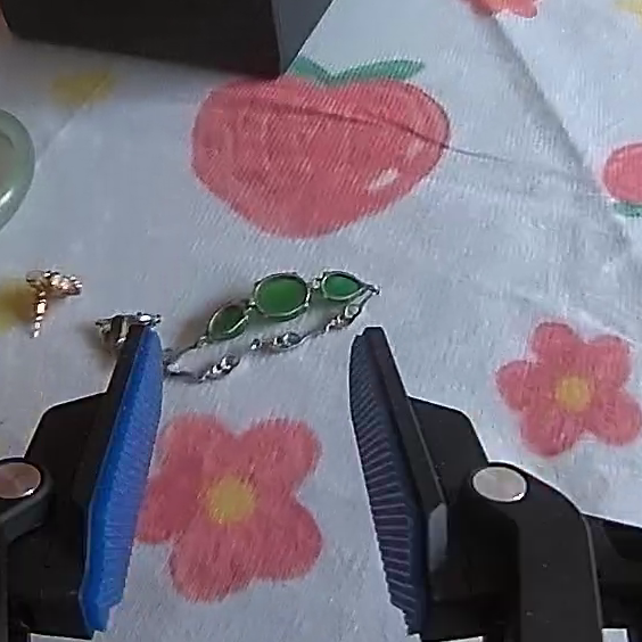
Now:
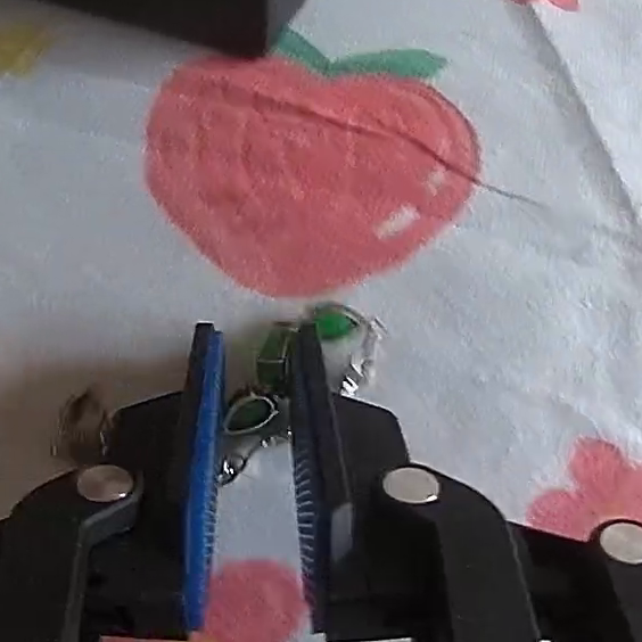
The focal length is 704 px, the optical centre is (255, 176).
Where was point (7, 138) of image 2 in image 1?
[85, 149]
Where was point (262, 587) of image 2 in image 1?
[286, 437]
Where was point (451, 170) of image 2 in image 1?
[426, 140]
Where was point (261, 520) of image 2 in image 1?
[282, 388]
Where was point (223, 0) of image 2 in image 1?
[243, 36]
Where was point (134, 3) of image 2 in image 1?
[177, 45]
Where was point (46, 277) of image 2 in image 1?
[119, 238]
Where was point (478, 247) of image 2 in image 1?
[448, 192]
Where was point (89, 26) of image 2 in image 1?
[144, 67]
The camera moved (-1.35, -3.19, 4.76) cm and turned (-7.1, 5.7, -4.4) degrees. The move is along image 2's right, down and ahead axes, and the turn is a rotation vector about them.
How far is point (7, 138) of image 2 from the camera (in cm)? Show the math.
Same point in image 1: (85, 149)
Lens distortion: too large to triangulate
Estimated depth ≈ 16.8 cm
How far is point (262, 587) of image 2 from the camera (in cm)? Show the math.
Same point in image 1: (286, 437)
Lens distortion: too large to triangulate
Estimated depth ≈ 10.6 cm
